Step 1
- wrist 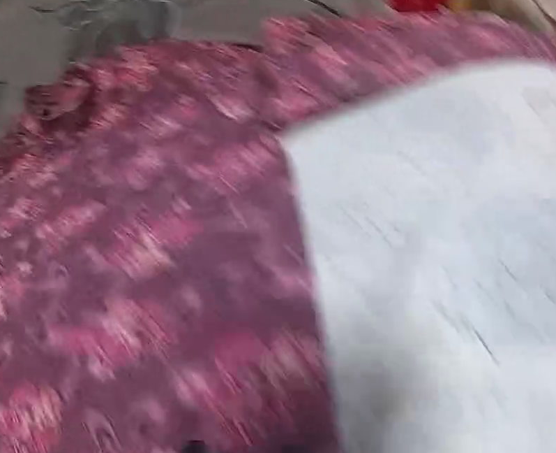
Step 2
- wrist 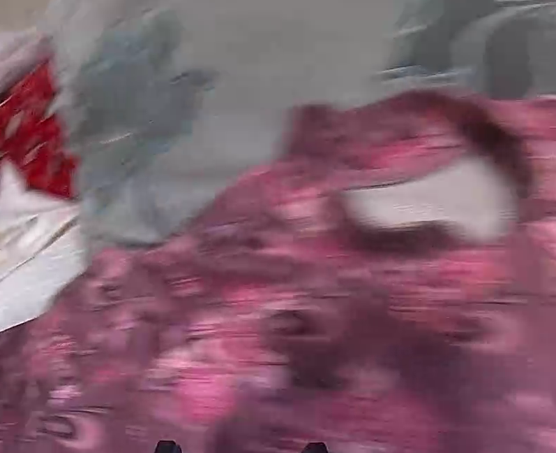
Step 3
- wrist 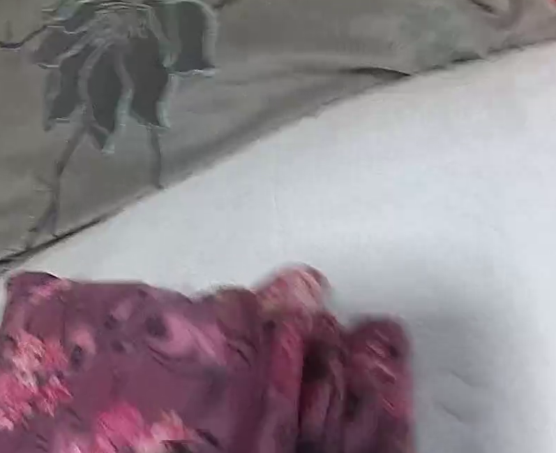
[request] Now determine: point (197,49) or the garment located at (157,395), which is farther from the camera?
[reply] Point (197,49).
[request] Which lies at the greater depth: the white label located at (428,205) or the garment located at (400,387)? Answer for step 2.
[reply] The farther one is the white label.
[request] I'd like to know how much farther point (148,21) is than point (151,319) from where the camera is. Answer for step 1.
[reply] Looks like 22.7 cm.
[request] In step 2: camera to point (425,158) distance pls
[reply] That's 19.9 cm.
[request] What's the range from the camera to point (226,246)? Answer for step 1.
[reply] Somewhere near 24.7 cm.
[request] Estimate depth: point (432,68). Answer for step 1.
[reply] It's 34.9 cm away.
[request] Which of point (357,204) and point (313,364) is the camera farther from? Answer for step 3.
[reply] Point (357,204), by depth.
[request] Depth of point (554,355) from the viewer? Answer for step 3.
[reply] It's roughly 11.6 cm from the lens.
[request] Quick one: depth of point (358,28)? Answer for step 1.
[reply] 43.9 cm or so.
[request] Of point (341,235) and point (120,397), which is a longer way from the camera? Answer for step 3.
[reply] Point (341,235) lies farther out.
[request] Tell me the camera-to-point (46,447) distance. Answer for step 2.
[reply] Looks like 17.8 cm.
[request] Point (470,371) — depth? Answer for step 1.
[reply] 16.3 cm or so.
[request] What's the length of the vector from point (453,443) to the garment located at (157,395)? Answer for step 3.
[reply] ~9.9 cm
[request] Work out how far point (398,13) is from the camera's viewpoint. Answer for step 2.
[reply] Looks like 19.2 cm.
